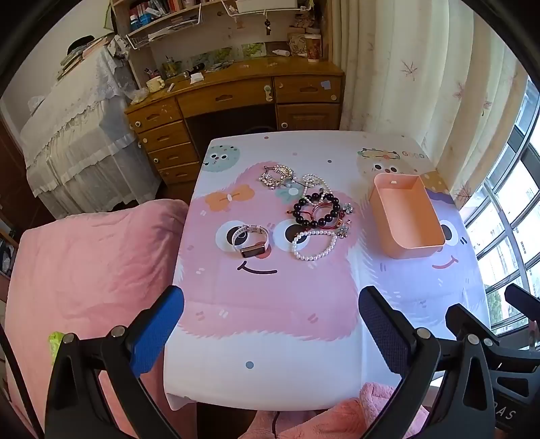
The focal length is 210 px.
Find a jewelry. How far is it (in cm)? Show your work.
Pixel: (312, 232)
Edge pixels: (292, 245), (334, 245)
Apparent span = 334 - 292 = 42 px
Real span: about 7.6 cm
Depth = focal length * real span / apparent span = 210 * 7.6 / 42 = 38.0 cm
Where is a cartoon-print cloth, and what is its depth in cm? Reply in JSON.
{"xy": [270, 331], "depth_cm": 29.8}
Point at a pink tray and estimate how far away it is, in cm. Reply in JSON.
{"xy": [409, 229], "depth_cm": 35.7}
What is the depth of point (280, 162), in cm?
49.2
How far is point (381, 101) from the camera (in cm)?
49.8
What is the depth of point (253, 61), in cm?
94.4
